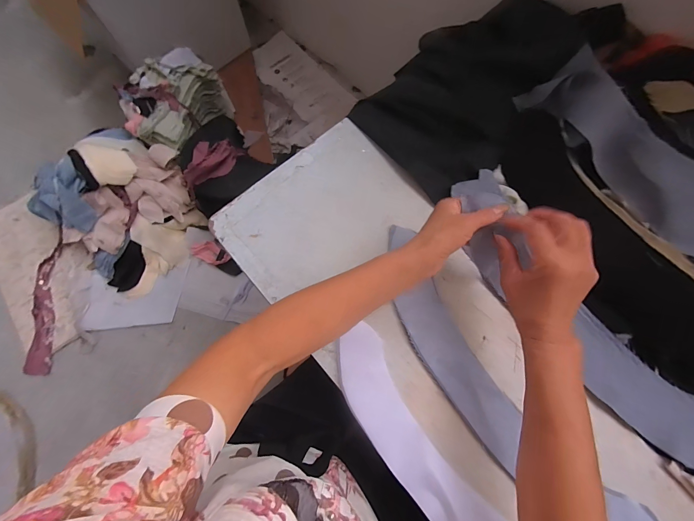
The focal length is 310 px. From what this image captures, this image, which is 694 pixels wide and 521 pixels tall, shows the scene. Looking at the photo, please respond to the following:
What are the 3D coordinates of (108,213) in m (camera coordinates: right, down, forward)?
(-0.632, -0.124, 0.807)

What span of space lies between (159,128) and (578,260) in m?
0.955

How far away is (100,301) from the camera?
85.1 centimetres

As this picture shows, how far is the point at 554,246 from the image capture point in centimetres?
27.3

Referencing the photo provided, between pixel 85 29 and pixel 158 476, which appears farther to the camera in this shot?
pixel 85 29

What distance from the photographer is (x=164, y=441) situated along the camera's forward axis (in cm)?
19.2

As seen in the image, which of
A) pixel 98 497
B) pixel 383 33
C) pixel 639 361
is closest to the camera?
pixel 98 497

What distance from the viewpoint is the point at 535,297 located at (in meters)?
0.285

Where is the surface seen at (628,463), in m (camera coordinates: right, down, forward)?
(0.335, 0.242, 0.364)

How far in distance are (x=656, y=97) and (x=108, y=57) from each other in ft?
5.147

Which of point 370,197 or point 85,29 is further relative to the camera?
point 85,29

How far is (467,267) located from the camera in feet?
1.390

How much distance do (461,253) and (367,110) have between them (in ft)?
0.949

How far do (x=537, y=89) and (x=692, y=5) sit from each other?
0.259 meters

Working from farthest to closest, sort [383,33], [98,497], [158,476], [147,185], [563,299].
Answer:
[383,33] > [147,185] > [563,299] > [158,476] > [98,497]

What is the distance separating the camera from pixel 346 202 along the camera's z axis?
0.465 metres

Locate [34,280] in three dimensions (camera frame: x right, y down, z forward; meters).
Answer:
(-0.892, 0.058, 0.872)

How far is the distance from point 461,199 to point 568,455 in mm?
251

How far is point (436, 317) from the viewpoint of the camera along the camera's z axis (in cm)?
40.6

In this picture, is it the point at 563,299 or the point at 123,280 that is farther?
the point at 123,280

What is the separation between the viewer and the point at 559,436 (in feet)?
0.870

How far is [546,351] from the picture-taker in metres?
0.289

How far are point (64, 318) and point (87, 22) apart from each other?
3.388ft
